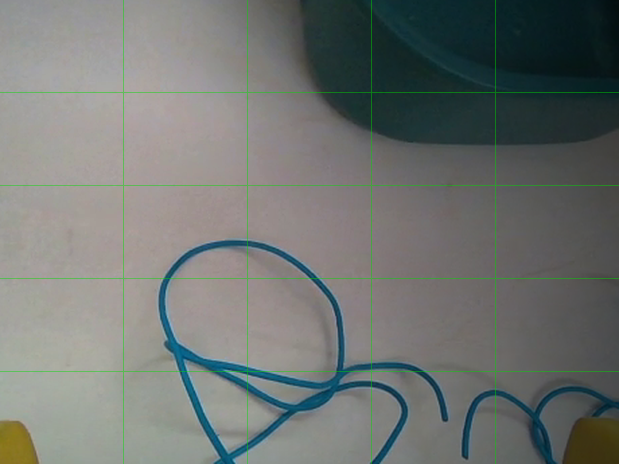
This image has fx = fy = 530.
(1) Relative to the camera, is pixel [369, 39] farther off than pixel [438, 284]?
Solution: no
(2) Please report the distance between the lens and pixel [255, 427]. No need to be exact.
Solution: 6 inches
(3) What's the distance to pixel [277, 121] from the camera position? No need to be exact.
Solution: 7 inches
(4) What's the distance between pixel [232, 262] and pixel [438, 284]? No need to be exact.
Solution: 3 inches
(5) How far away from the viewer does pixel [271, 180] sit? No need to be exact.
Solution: 7 inches
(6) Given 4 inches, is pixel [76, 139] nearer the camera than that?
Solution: no
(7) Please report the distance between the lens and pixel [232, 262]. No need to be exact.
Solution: 7 inches
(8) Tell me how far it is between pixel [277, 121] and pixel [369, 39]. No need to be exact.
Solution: 2 inches
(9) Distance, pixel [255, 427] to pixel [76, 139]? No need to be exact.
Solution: 4 inches
